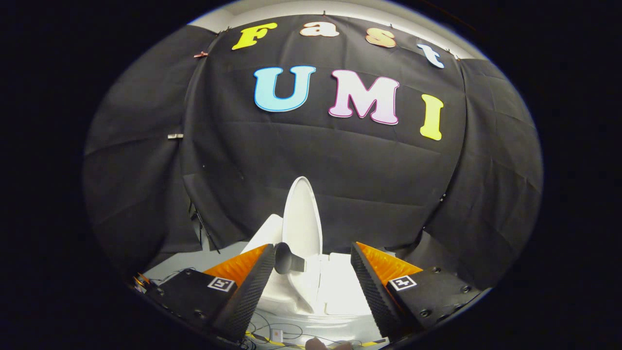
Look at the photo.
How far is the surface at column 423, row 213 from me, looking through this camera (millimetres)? Approximately 938 millimetres.
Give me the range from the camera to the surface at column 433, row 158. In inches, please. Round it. 31 inches from the camera.
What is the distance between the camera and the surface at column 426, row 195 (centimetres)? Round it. 88 centimetres or so.
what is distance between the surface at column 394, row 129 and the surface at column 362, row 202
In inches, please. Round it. approx 21 inches
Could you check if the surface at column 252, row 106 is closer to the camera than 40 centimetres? nope
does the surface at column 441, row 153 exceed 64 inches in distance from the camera nope
